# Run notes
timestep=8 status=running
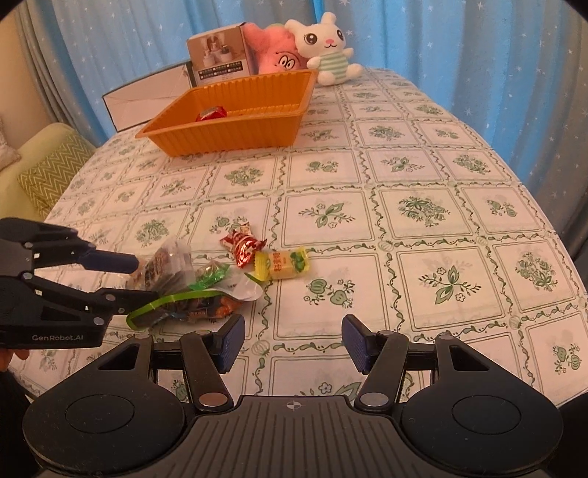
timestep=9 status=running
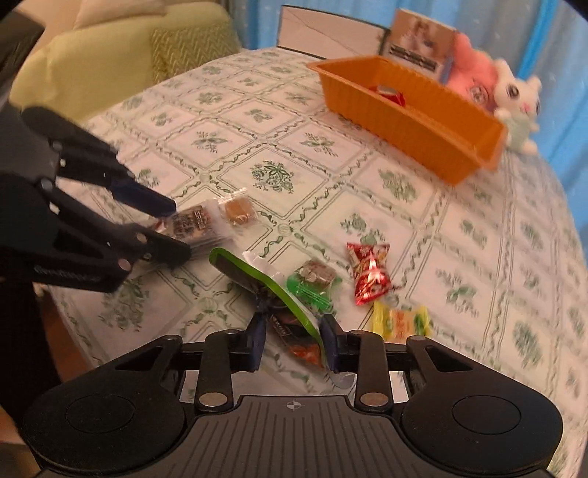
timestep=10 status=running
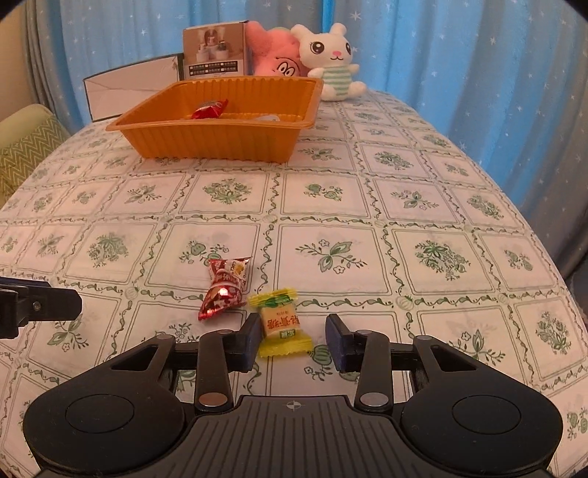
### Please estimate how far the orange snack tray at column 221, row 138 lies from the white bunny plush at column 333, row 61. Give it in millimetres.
roughly 341 millimeters

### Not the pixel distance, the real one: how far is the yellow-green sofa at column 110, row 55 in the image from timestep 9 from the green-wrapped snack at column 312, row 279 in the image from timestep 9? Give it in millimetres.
roughly 1305 millimeters

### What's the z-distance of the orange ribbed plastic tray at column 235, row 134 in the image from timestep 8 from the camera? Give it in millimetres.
roughly 349 millimeters

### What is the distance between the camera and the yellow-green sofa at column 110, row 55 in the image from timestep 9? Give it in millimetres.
roughly 739 millimeters

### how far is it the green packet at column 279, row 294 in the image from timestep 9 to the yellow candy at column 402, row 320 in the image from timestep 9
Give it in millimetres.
roughly 95 millimeters

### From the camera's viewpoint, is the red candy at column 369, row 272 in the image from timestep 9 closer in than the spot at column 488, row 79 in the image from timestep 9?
yes

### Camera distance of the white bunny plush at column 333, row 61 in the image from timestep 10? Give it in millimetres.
roughly 447 millimeters

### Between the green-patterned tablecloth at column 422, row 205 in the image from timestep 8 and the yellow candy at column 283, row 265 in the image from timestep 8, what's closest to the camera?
the yellow candy

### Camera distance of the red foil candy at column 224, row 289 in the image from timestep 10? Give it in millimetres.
roughly 172 millimeters

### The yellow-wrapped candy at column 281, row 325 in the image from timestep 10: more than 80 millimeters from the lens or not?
yes

